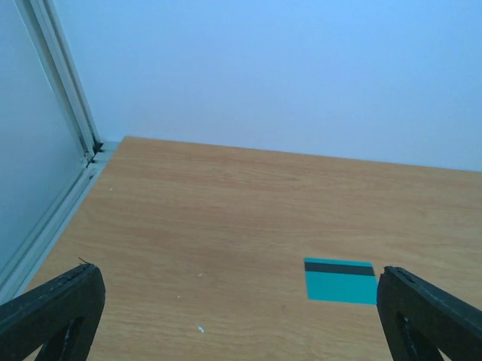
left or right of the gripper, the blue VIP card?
right
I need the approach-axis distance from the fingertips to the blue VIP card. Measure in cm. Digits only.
19.1
